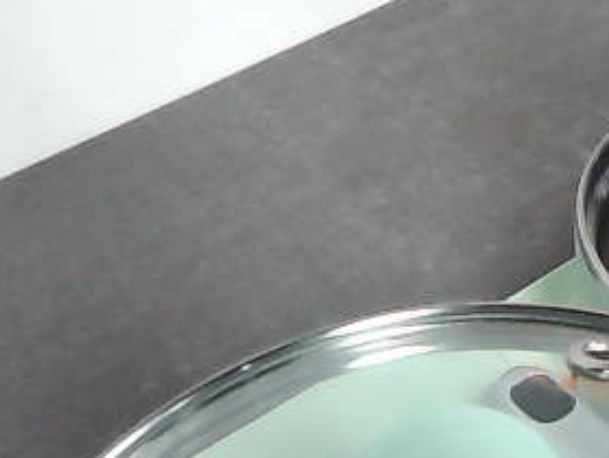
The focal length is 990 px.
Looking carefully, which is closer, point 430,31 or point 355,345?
point 355,345

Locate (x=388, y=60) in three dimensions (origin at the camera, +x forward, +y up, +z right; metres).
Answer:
(0.677, 0.114, 0.057)

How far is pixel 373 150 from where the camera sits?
2.015 ft

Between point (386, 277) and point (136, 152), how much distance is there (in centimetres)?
20.0

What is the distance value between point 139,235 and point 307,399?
41.6 centimetres

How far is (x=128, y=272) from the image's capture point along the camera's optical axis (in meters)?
0.574

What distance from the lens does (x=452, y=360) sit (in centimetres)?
19.6

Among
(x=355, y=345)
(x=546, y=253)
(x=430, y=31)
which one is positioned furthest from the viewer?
(x=430, y=31)

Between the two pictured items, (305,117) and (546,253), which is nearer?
(546,253)

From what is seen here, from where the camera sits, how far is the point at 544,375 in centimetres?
18.9

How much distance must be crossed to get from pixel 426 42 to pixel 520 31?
0.065 metres

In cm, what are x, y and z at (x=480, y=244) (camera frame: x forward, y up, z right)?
(54.4, -0.8, 9.7)

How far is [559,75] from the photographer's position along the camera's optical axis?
25.11 inches

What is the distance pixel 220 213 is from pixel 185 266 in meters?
0.043

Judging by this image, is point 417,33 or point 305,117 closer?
point 305,117

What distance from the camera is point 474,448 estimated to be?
120mm

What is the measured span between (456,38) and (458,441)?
0.588 meters

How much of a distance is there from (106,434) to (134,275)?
0.343 feet

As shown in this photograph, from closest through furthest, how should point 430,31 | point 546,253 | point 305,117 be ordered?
point 546,253
point 305,117
point 430,31

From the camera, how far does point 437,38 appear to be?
686mm

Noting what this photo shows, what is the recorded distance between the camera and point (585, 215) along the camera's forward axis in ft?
1.161

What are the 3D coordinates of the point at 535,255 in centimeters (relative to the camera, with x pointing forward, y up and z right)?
(53.0, -1.4, 12.5)

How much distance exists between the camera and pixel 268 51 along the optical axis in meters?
0.706
